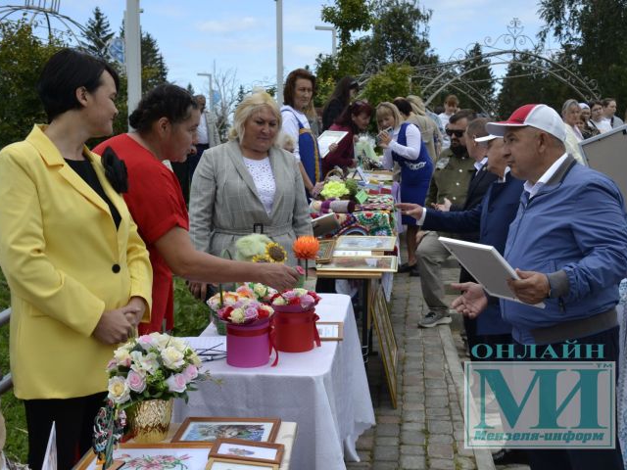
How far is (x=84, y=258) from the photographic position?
259 centimetres

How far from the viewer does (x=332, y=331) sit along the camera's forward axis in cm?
362

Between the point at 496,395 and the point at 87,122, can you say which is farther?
the point at 496,395

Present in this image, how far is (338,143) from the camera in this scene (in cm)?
774

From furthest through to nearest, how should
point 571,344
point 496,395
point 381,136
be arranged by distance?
point 381,136 > point 496,395 > point 571,344

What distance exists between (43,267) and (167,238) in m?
0.72

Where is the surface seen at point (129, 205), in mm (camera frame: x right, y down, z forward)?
(-766, -125, 3050)

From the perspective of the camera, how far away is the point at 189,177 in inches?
446

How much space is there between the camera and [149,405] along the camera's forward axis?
8.15 feet

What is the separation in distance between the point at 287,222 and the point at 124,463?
226 centimetres

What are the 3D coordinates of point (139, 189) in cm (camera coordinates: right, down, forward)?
(-72, -19, 305)

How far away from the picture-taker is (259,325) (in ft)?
10.2

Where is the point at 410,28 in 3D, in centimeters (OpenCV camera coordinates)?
(614, -1300, 4586)

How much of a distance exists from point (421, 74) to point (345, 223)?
1523cm

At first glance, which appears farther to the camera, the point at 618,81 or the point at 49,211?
the point at 618,81

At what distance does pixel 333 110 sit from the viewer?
8.50 meters

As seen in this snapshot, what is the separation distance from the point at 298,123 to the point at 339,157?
1.00 meters

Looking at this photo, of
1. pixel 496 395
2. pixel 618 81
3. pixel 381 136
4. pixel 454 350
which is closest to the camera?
pixel 496 395

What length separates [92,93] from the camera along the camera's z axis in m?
2.65

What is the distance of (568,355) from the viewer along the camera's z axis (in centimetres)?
326

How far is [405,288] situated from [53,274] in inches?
257

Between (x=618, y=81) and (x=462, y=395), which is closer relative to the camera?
(x=462, y=395)

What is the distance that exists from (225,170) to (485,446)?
2.33 meters
